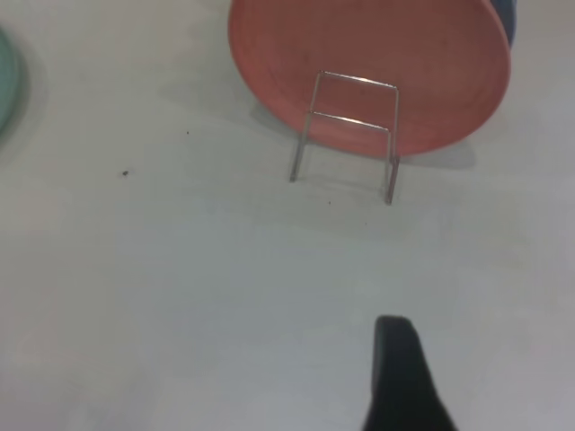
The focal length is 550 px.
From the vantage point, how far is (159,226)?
45.7 centimetres

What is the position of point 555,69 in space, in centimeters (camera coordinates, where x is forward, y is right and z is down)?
(50.2, 24.8, -13.7)

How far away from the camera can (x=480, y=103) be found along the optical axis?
390mm

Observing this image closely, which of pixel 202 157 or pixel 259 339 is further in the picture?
pixel 202 157

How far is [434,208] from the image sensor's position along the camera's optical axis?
45.4cm

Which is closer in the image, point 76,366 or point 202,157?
point 76,366

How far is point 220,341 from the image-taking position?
1.372 ft

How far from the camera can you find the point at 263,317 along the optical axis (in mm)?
424

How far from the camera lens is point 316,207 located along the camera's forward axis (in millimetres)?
458

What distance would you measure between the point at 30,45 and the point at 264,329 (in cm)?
36.4

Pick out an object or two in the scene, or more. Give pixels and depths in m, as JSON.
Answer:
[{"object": "rack", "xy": [349, 118], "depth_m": 0.462}]

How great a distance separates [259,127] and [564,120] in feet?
0.877

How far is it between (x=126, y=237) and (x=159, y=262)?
0.037 meters

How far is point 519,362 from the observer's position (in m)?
0.404

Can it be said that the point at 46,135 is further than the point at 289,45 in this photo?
Yes

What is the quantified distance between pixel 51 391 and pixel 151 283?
0.345 ft

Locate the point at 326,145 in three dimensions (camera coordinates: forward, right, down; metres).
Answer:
(0.481, 0.039, -0.066)

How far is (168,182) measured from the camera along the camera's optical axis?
47.3cm
